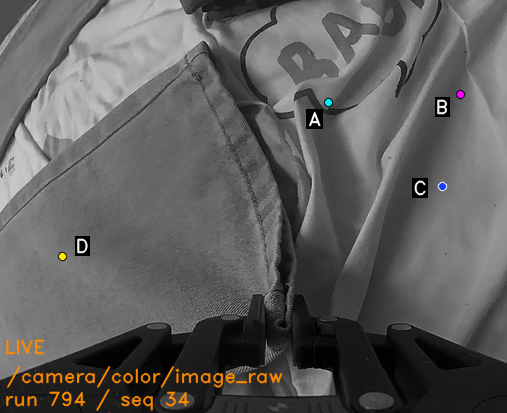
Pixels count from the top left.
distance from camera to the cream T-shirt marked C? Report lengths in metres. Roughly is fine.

0.16 m

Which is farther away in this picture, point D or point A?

Point D

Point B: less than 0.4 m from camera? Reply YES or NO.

YES

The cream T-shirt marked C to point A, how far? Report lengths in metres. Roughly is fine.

0.08 m

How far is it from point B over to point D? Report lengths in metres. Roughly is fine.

0.29 m

